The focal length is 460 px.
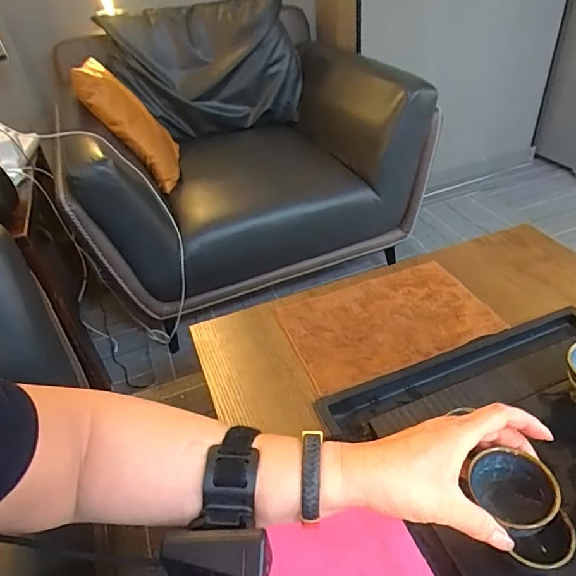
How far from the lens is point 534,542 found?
369 mm

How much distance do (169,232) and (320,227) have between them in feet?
1.366

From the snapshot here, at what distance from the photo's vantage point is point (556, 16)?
2.274m

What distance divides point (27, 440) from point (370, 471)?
212mm

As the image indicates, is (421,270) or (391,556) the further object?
(421,270)

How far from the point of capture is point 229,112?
5.167ft

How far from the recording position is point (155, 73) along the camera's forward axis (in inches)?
57.15

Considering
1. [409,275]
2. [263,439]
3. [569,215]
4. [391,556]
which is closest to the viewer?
[263,439]

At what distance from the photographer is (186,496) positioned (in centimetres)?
31.2

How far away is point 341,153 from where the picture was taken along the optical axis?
4.509 ft

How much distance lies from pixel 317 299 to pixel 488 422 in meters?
0.371

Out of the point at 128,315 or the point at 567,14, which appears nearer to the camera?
the point at 128,315

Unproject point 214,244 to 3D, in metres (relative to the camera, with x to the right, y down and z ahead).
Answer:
(-0.193, -0.114, 1.236)

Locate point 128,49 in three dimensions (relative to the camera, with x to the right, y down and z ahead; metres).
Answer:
(-0.470, -0.705, 1.433)

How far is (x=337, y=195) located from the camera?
1312mm

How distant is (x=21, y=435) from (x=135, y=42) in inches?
55.69

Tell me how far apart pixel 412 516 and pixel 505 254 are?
0.522 meters

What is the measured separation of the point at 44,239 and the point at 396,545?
1.484 metres

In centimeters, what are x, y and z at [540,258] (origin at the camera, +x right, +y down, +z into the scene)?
(38.9, -4.5, 69.6)

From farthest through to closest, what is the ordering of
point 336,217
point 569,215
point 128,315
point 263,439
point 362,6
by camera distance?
point 362,6 > point 569,215 > point 128,315 > point 336,217 > point 263,439

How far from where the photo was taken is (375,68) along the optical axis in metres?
1.287

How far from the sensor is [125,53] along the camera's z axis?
144.0 cm

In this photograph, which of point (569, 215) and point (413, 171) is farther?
point (569, 215)
